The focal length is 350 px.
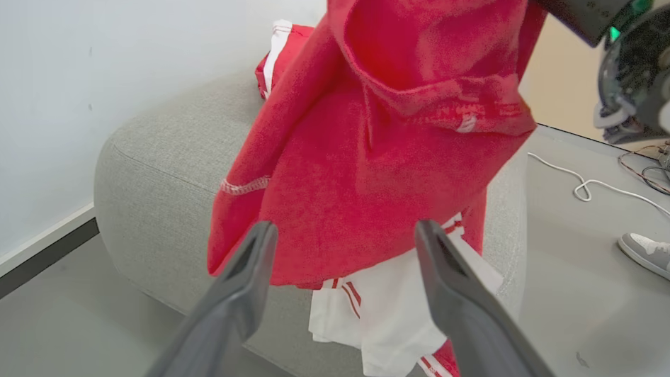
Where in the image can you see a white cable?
[628, 193]

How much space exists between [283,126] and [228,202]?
0.060m

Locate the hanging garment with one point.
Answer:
[380, 111]

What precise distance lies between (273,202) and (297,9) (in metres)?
1.072

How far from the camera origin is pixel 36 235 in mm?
602

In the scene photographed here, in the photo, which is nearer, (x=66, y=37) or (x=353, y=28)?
(x=353, y=28)

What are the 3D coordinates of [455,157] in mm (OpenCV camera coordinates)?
(59, -15, 170)

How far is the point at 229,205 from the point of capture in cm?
21.0

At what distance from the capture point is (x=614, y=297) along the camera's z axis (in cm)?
77.3

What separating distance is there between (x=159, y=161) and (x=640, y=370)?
3.040 ft

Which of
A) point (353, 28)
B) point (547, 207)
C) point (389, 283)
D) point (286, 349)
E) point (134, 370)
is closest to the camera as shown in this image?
point (353, 28)

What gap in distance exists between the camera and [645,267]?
0.855m

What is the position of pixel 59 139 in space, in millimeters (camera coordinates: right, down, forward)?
(-475, -84, 590)

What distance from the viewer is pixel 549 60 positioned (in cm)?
125.7

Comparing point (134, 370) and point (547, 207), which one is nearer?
point (134, 370)

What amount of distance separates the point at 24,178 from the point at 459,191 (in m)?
0.688

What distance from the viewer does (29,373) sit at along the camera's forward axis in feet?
1.596

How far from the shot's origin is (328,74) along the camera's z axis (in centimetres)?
17.2

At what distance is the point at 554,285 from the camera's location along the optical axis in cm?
78.7
